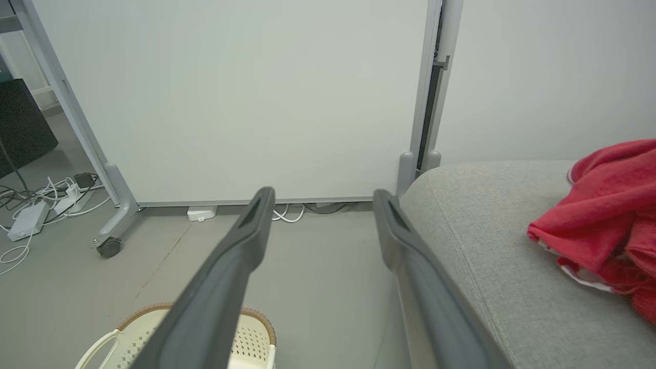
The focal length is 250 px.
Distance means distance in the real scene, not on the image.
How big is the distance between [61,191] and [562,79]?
187.3 centimetres

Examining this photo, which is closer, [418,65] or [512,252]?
[512,252]

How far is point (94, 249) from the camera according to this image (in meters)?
0.804

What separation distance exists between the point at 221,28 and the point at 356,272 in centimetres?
70.6

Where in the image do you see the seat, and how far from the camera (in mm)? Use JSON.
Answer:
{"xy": [491, 241], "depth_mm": 294}

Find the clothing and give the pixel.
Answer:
(605, 216)

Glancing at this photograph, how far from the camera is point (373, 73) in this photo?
63.4 centimetres

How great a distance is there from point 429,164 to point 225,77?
2.063 ft

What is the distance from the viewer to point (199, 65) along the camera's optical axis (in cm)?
63.5

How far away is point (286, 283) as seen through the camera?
66.8 centimetres

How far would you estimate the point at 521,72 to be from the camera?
61.2 centimetres

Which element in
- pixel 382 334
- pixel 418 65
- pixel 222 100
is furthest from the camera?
pixel 222 100

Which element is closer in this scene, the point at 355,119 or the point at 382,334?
the point at 382,334

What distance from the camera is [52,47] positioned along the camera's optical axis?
612 mm

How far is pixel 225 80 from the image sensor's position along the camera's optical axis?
65.3cm

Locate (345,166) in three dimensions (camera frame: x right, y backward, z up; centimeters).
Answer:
(6.0, -78.1, 5.1)

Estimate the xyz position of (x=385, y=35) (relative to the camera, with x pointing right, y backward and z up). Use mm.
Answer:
(142, -586, 350)

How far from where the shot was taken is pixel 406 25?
57.3 cm

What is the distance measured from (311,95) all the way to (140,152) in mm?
574
